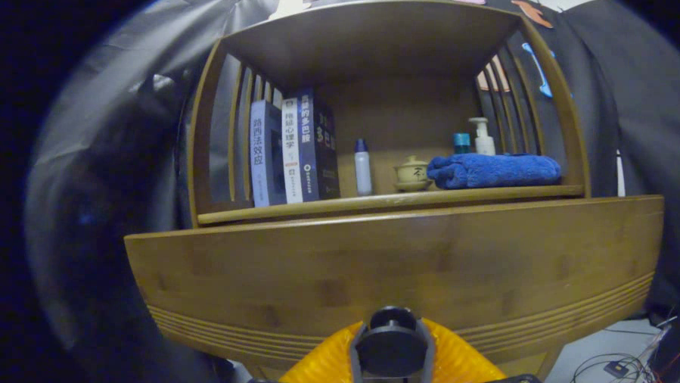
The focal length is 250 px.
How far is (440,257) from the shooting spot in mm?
130

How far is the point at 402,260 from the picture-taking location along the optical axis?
0.439 ft

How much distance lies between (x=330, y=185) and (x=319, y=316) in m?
0.436

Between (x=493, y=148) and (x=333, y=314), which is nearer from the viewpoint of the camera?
(x=333, y=314)

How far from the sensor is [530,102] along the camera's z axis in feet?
1.051

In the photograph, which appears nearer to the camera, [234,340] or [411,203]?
[234,340]

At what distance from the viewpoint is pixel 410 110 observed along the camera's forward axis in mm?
617

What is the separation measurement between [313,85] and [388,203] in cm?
56.5

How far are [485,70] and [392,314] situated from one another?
2.180ft

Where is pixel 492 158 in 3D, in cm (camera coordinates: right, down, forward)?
(19.8, -5.9, 28.5)

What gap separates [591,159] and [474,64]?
58.4 cm

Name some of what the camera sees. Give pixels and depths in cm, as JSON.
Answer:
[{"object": "shelf", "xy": [387, 203], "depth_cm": 25.8}, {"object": "drawer", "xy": [395, 272], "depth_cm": 13.4}]

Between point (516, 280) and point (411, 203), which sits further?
point (411, 203)

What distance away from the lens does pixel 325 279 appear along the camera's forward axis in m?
0.142

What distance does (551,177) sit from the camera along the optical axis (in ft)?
0.847

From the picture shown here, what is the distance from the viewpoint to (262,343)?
15.0 centimetres

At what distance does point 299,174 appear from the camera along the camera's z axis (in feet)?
1.615

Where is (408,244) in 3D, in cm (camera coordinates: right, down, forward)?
(3.9, 3.4, 13.4)
